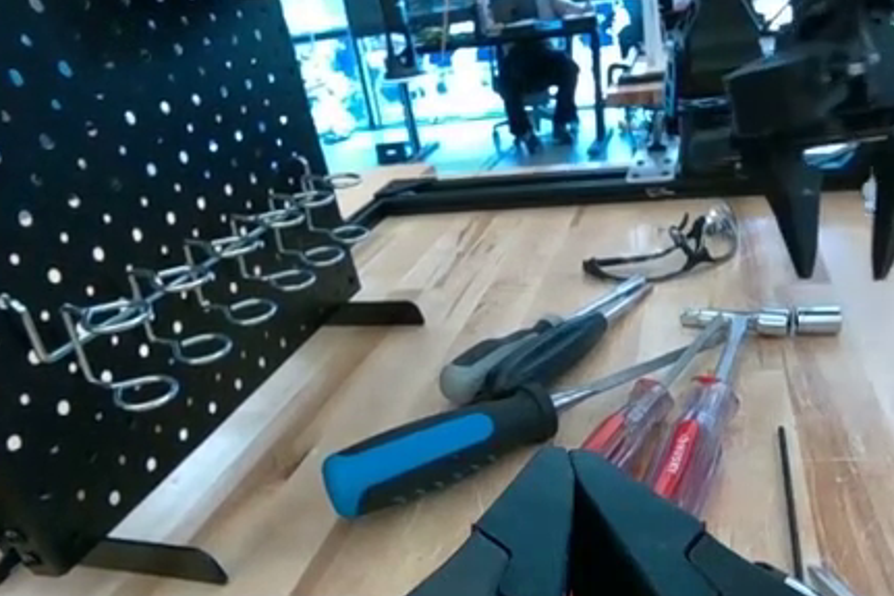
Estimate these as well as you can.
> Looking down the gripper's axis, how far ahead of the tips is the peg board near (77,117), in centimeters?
22.3
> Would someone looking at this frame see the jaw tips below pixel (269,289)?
Yes.
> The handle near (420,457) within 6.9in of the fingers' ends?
No.
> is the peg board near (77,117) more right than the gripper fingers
No.
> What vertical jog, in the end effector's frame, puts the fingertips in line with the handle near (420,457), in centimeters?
down 10.1
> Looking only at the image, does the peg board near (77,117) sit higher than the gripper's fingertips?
Yes.
